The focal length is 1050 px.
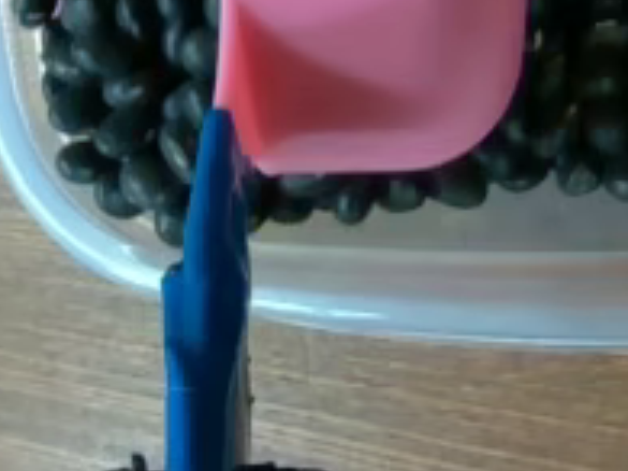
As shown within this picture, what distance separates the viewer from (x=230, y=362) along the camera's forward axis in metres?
0.08

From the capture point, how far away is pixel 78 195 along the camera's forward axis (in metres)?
0.17

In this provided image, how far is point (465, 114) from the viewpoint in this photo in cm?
13.2

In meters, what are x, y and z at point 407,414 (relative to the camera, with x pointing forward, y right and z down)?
(0.234, 0.020, 0.038)

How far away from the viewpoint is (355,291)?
15.5 centimetres

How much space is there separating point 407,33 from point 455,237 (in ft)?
0.16

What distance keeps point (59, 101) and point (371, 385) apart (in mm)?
104

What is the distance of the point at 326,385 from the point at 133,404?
0.180 feet

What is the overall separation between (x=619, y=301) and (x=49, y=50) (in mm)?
93

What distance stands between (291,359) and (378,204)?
0.273 feet

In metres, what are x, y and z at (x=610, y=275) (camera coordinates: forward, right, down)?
(0.140, 0.038, 0.005)

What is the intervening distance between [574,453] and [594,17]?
0.10m

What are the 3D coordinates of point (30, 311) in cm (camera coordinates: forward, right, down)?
(27.2, -7.5, 2.0)

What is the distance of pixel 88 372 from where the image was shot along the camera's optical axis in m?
0.27

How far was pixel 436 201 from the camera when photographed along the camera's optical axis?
0.561 ft

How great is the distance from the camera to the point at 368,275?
15.5 centimetres

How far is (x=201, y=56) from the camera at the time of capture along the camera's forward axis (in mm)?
153

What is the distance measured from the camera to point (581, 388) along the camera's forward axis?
217 millimetres
